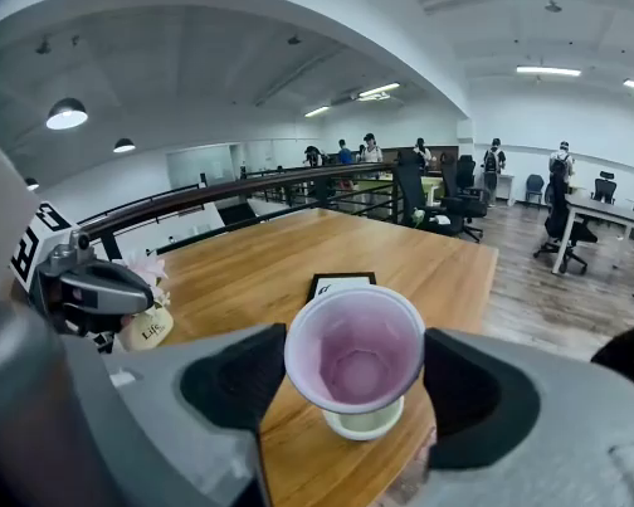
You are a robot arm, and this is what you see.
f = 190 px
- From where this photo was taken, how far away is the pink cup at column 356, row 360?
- 10 cm
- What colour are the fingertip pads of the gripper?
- Black.
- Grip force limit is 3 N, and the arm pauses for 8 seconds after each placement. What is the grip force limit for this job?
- 3 N.
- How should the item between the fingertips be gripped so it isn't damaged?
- Gently, without squeezing the sides hard.
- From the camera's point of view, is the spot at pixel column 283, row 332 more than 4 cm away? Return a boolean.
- true
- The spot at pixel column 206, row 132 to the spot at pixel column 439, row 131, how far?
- 655 cm
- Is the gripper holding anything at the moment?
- Yes, it is holding a small cup between its two dark fingertips.
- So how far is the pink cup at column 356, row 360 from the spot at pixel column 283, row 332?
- 5 cm
